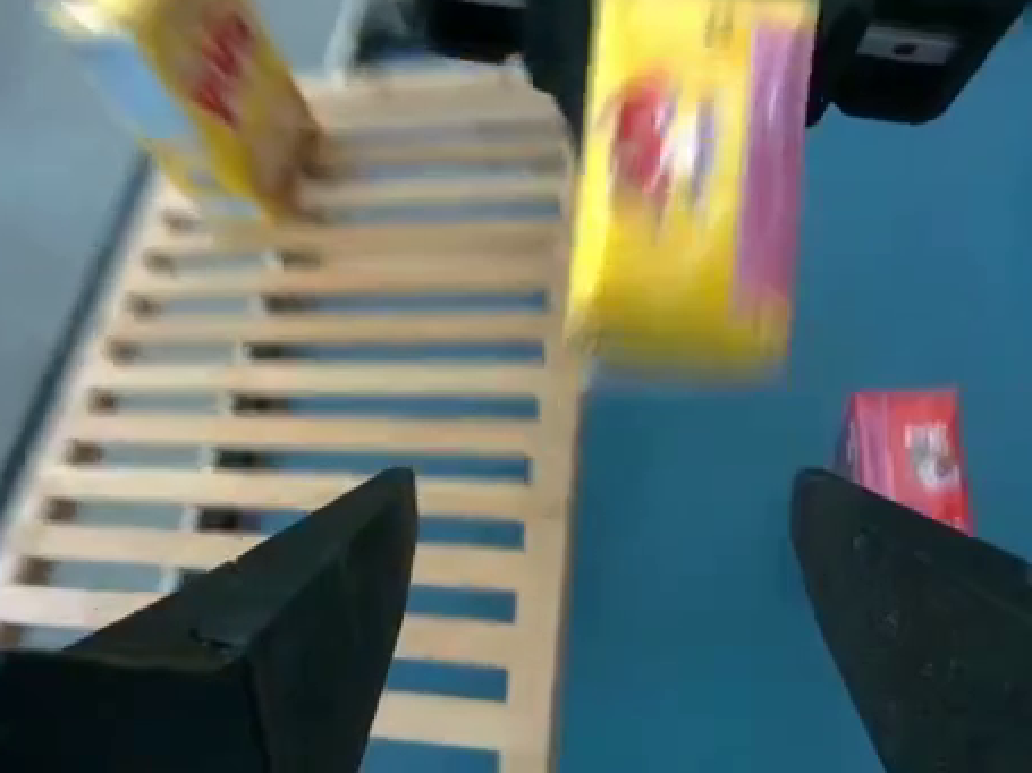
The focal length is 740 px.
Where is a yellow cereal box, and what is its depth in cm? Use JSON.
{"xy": [157, 21], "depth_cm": 29.0}
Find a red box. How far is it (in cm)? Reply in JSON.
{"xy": [899, 456], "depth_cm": 31.3}
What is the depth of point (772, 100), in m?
0.13
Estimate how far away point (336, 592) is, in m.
0.08
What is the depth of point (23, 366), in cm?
171.7
